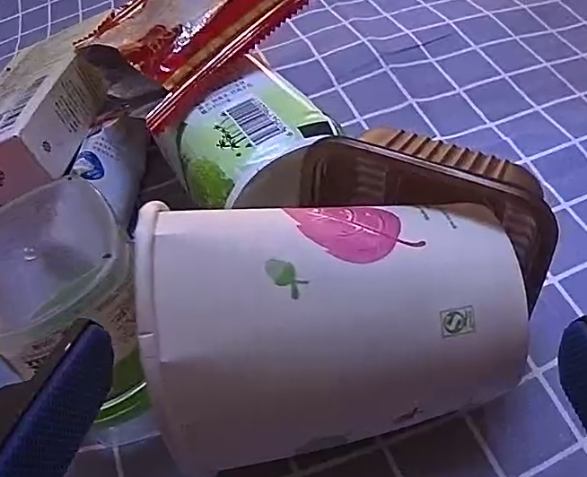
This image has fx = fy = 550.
Relative to the camera, the point at (508,411) sits at a depth of 5.7 inches.
A string stretched from the point at (508,411) to the point at (250,64) would measure 5.7 inches.
The photo places the point at (295,219) at a depth of 4.7 inches.
In camera coordinates, the point at (583,292) has a depth of 6.5 inches.
